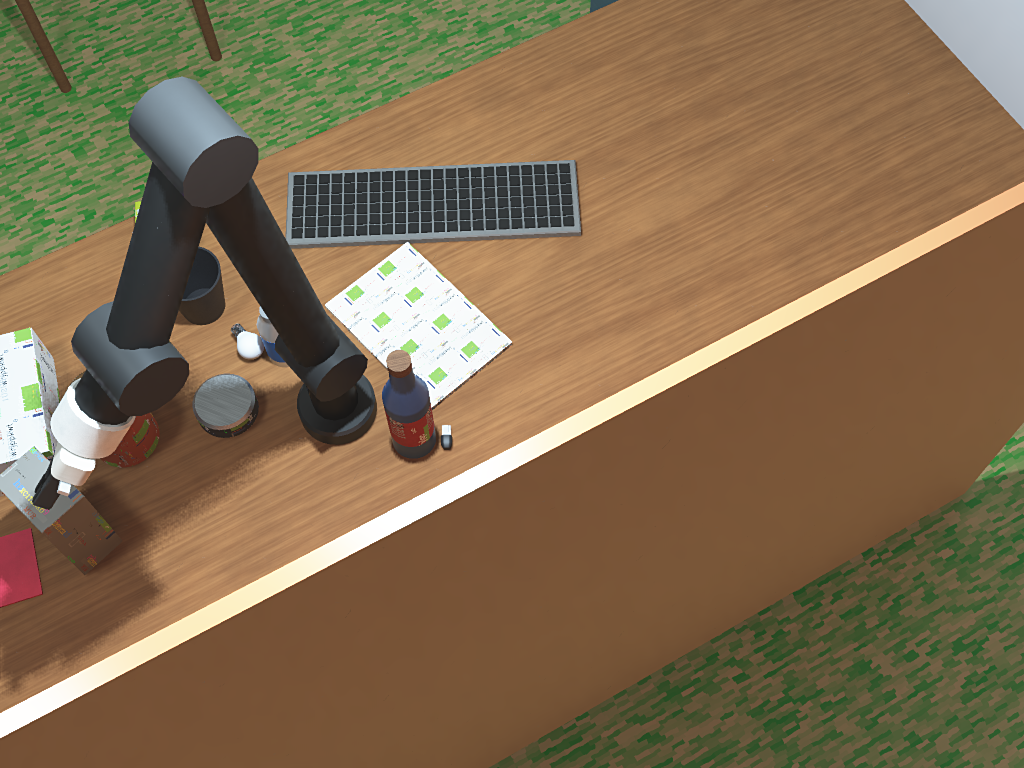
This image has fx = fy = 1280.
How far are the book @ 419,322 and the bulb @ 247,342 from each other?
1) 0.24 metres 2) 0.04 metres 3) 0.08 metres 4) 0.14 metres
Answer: 1
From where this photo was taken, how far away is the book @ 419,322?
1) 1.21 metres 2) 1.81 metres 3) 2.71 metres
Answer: 2
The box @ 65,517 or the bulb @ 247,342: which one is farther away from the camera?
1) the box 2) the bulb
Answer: 2
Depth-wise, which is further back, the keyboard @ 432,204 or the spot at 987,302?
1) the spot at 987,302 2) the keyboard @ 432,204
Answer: 2
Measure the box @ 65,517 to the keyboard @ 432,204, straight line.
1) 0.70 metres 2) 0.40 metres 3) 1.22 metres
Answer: 1
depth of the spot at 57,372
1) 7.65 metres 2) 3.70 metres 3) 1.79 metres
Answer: 3
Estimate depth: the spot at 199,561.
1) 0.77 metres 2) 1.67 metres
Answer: 2
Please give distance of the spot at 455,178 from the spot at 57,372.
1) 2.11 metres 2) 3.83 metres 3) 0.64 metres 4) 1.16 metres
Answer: 3
